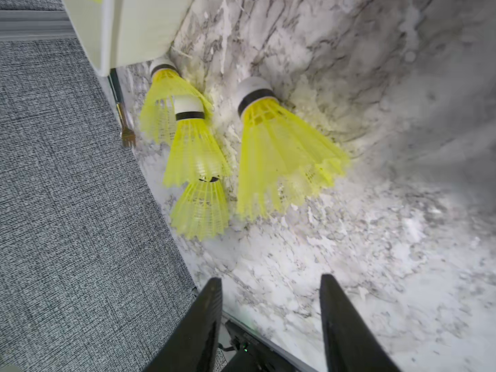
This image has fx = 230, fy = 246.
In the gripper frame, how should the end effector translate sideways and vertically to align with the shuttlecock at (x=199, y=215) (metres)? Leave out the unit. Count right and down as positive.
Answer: -0.069, 0.054
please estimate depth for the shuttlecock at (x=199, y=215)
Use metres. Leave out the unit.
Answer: 0.222
